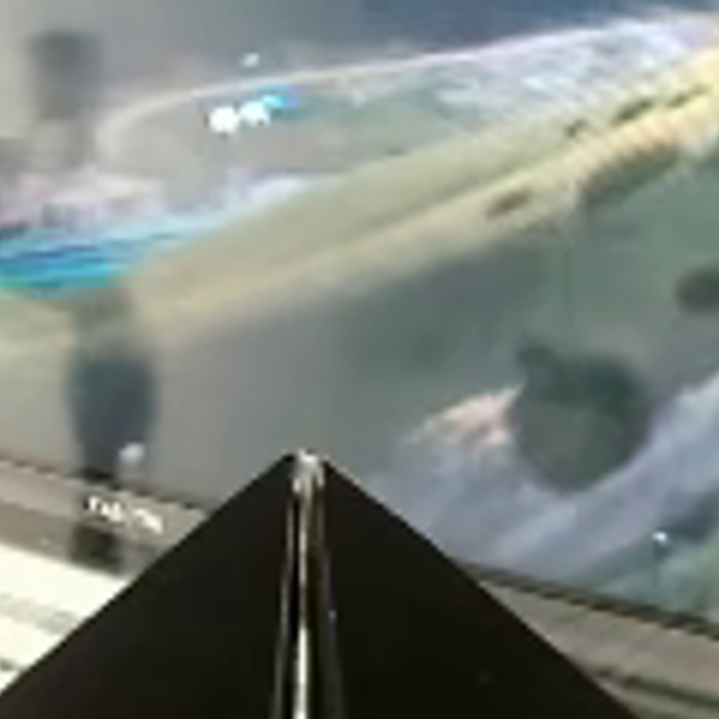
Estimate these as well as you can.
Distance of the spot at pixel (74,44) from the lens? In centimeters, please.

Maybe 40.3 centimeters.

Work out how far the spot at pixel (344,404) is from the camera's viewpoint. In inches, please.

14.2 inches, roughly.

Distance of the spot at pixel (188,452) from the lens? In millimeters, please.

386 millimeters.

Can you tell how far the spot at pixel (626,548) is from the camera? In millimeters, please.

About 322 millimeters from the camera.

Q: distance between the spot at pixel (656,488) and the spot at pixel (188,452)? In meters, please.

Roughly 0.134 meters in a straight line.

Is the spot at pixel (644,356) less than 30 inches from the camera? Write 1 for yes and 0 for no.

1

